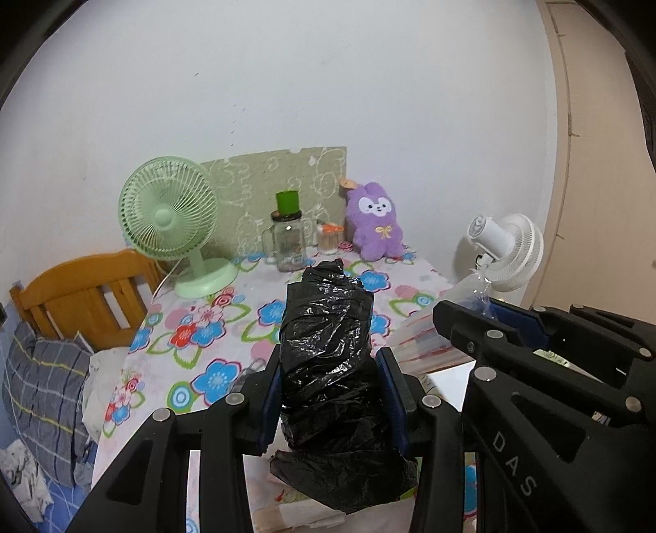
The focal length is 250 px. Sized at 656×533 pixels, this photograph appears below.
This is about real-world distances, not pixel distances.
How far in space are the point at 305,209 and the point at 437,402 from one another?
0.67 meters

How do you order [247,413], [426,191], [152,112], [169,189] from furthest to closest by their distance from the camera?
1. [426,191]
2. [152,112]
3. [169,189]
4. [247,413]

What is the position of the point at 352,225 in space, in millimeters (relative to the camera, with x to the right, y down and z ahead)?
(57, -161, 652)

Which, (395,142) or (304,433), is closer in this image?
(304,433)

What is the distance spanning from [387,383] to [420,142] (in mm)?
765

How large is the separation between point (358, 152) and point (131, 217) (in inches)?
22.77

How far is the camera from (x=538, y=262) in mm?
591

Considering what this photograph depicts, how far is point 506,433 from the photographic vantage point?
4.0cm

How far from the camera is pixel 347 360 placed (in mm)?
95

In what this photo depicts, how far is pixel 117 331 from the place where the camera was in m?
0.67

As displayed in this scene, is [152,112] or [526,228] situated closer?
[152,112]

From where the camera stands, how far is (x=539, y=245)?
1.930 feet

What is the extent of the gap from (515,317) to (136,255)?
2.603 feet

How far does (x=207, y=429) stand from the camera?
0.06m

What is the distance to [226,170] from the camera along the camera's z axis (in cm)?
56.5

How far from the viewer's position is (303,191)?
648mm

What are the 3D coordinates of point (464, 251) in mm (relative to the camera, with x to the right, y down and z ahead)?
(529, -139, 894)
